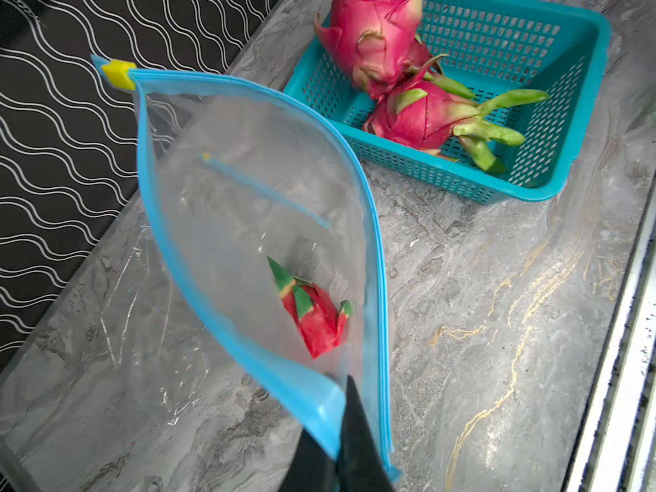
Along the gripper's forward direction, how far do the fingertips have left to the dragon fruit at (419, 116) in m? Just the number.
0.306
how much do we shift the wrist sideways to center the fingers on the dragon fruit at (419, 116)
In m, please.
0.097 right
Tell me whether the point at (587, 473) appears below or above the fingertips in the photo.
below
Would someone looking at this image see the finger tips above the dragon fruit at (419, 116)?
no
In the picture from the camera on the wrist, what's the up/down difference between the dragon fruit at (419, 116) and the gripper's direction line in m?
0.055 up
